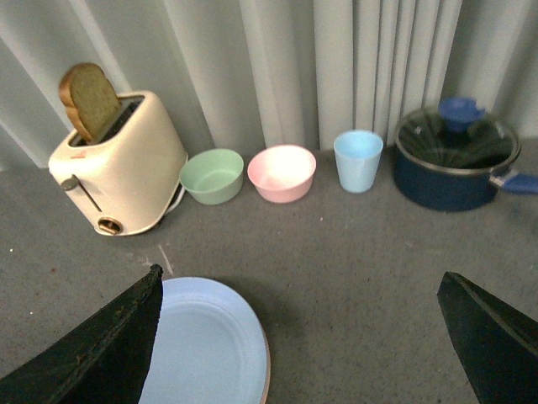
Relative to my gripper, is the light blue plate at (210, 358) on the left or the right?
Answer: left
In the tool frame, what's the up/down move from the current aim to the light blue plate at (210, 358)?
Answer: down by 27.9 centimeters
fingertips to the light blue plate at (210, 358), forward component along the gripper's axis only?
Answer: 17.2 centimeters
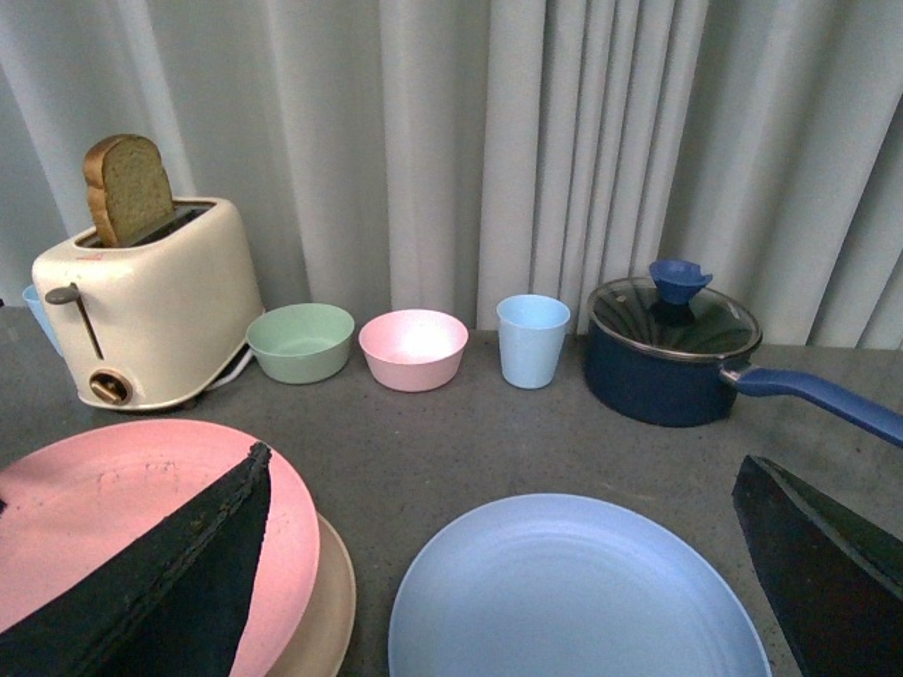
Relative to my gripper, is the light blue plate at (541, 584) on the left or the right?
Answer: right
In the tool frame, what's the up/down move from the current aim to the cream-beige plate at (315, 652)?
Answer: down by 25.6 centimeters
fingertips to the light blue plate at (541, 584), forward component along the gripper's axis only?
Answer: 17.7 centimeters
